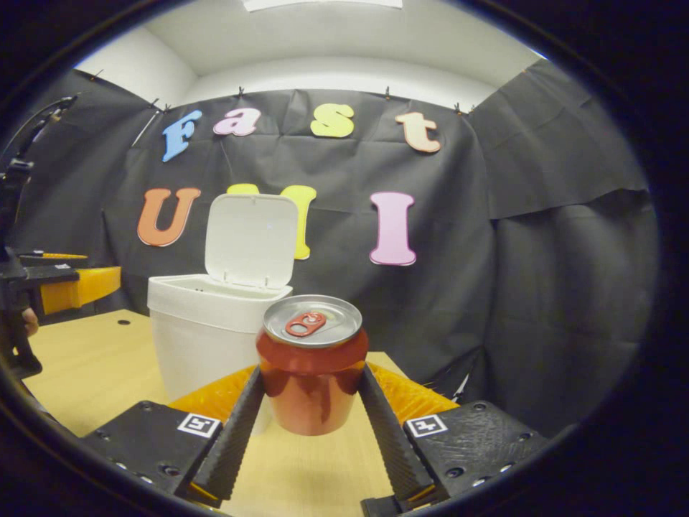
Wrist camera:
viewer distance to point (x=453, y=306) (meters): 0.787
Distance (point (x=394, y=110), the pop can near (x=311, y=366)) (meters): 1.192
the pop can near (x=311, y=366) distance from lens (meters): 0.097
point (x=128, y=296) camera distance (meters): 0.673
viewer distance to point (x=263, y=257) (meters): 0.435
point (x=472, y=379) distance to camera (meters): 0.742
